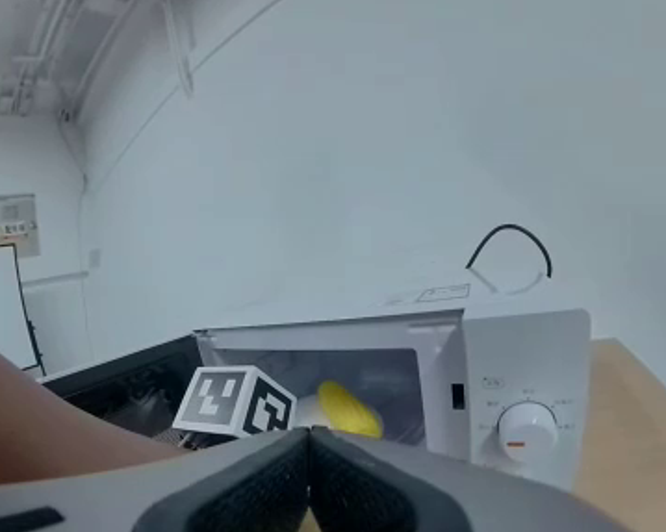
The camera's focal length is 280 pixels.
What depth would a depth sensor at the camera report for pixel (x=277, y=128) in cm?
Answer: 86.0 centimeters
Pixel (x=234, y=338) — depth in cm?
Answer: 32.1 centimeters
Give me the depth of pixel (x=501, y=419). Report lengths in cm.
Answer: 15.6 centimeters
